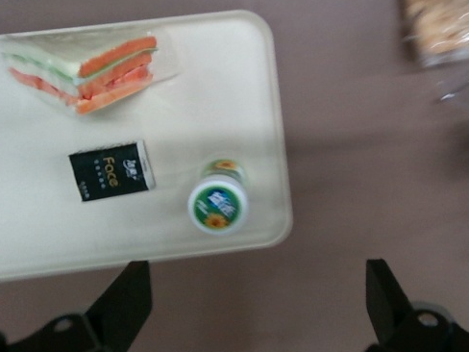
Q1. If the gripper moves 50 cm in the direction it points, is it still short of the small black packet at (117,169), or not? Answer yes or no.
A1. no

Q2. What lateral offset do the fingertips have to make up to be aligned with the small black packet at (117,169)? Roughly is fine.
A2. left: 16 cm

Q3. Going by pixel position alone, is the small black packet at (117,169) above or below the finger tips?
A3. above

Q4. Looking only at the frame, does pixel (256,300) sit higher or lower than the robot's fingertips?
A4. lower

